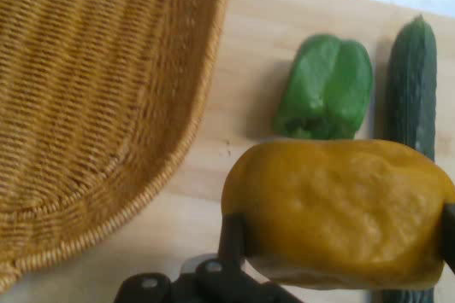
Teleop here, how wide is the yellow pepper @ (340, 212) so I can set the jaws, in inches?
2.5 in.
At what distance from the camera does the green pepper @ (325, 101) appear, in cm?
36.8 cm.
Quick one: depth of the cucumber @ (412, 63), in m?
0.409 m.
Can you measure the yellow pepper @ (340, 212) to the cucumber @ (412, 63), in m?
0.278 m.
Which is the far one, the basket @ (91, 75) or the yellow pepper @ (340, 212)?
The basket.
